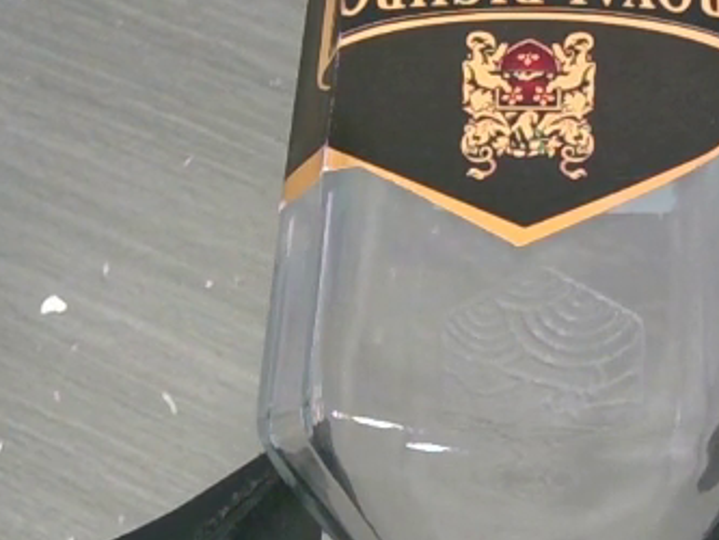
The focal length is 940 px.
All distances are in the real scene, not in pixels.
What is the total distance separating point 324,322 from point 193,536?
0.090ft

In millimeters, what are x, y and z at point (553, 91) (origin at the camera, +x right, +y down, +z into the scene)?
(24, -21, 112)

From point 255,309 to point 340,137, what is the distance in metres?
0.28

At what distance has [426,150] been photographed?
11.3 cm

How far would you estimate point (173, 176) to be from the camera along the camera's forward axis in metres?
0.41

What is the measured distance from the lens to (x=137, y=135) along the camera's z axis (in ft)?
1.36

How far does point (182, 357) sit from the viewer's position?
0.40 m

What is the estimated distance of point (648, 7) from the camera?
11.4cm

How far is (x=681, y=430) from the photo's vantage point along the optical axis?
10.0 centimetres

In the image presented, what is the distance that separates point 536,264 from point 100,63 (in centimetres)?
35.0

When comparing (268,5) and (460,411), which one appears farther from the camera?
(268,5)

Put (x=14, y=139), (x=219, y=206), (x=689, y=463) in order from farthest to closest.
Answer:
(x=14, y=139), (x=219, y=206), (x=689, y=463)

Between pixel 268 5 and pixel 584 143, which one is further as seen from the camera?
pixel 268 5

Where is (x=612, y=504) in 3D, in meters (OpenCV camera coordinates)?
(0.029, 0.027, 0.101)

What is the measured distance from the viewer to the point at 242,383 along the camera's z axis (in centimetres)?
39.0

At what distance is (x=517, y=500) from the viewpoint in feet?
0.34

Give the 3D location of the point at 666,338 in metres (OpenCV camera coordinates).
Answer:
(0.035, 0.008, 0.102)

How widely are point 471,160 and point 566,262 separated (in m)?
0.02

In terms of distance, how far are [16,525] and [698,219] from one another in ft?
1.22

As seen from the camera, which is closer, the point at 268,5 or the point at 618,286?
the point at 618,286

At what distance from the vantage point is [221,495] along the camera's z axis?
0.12 m

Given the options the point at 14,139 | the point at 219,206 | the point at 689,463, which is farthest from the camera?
the point at 14,139

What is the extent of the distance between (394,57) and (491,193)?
2.2cm
